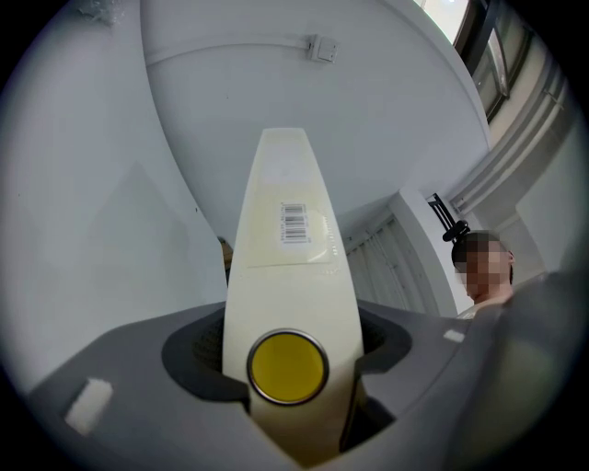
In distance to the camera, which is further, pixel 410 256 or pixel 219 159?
pixel 410 256

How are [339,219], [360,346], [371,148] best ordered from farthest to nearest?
[339,219]
[371,148]
[360,346]

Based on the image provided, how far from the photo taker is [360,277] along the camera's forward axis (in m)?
2.299

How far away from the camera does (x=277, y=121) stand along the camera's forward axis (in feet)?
1.435

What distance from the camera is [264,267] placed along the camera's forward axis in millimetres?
89

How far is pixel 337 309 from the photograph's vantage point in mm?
74

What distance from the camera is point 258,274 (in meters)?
0.086

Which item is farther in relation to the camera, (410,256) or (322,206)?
(410,256)

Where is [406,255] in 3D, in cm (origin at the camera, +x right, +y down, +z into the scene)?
(141.5, 27.6, 145.4)

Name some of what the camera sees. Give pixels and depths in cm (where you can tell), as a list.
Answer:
- round yellow disc (287, 367)
- barcode label (295, 224): 10.5 cm

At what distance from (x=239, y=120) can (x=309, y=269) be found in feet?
1.818

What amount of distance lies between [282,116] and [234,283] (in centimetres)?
57.9

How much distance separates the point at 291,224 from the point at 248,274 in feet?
0.158

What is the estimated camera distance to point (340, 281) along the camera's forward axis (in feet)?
0.273

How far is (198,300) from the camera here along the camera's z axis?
0.335 meters

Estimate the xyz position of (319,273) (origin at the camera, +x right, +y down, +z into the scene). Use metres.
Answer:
(0.017, 0.026, 0.087)

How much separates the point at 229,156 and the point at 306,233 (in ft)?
1.881

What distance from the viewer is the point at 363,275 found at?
222.2 centimetres
